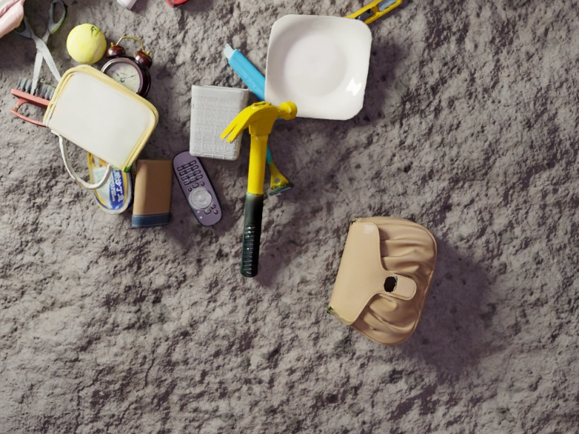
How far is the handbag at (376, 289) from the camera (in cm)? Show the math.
Endpoints: (402, 218), (370, 340)
True size ≈ 20.4 cm
Size in pixels = √((402 - 370)² + (340 - 218)²) = 126 px
Focal length ≈ 680 px
Distance = focal length × true size / size in pixels = 680 × 20.4 / 126 = 110.1 cm
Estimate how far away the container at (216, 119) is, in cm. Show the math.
Endpoints: (219, 86), (219, 159)
True size ≈ 12.0 cm
Size in pixels = 159 - 86 = 73 px
Distance = focal length × true size / size in pixels = 680 × 12.0 / 73 = 111.8 cm
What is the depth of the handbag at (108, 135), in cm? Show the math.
Endpoints: (127, 87), (71, 177)
True size ≈ 17.1 cm
Size in pixels = √((127 - 71)² + (177 - 87)²) = 106 px
Distance = focal length × true size / size in pixels = 680 × 17.1 / 106 = 109.7 cm
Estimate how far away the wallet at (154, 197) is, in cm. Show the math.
Endpoints: (155, 159), (150, 227)
True size ≈ 11.3 cm
Size in pixels = √((155 - 150)² + (227 - 159)²) = 68 px
Distance = focal length × true size / size in pixels = 680 × 11.3 / 68 = 113.0 cm
